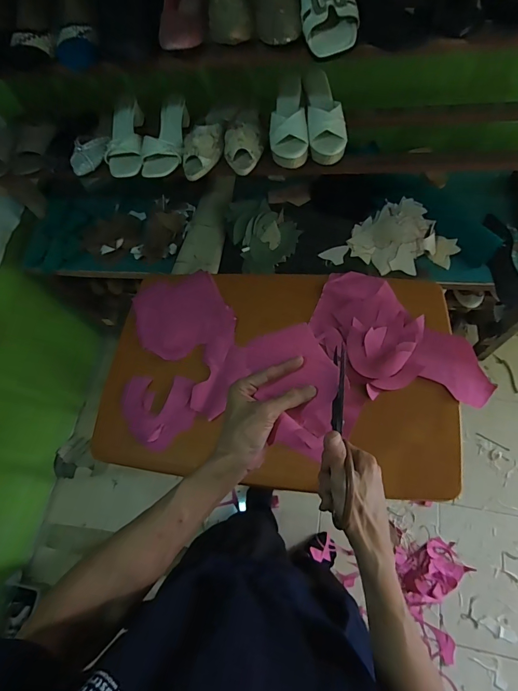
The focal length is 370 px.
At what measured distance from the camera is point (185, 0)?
67.9 centimetres

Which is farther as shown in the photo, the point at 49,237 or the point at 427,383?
the point at 49,237

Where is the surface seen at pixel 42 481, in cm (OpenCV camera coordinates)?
(-83.6, 52.6, 142.4)

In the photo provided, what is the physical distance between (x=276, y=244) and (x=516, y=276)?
61.3 cm

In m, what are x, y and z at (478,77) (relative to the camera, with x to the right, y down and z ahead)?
(0.555, -0.677, 0.933)

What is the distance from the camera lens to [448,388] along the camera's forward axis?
74.4 centimetres

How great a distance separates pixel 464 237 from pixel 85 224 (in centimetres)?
110.3

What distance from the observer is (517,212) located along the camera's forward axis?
39.30 inches

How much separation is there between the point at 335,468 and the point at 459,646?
119.9 cm

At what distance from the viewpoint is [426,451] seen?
2.259 feet

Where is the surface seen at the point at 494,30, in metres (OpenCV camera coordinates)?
(0.371, -0.496, 0.581)

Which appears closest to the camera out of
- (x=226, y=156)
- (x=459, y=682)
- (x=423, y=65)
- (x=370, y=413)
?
(x=370, y=413)

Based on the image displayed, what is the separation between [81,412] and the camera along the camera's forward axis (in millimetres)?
1563

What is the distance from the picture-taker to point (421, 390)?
732 mm

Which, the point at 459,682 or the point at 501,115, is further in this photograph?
the point at 459,682

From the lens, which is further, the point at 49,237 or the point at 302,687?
the point at 49,237

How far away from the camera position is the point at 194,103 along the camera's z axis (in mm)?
941

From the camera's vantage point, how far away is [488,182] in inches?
41.10

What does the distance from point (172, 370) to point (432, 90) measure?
0.975 metres

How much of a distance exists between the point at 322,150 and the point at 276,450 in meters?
0.621

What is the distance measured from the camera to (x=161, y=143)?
0.846 meters

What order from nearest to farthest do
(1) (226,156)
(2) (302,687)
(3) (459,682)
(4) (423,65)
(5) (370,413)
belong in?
(2) (302,687) < (5) (370,413) < (1) (226,156) < (4) (423,65) < (3) (459,682)

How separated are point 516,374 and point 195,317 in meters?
1.258
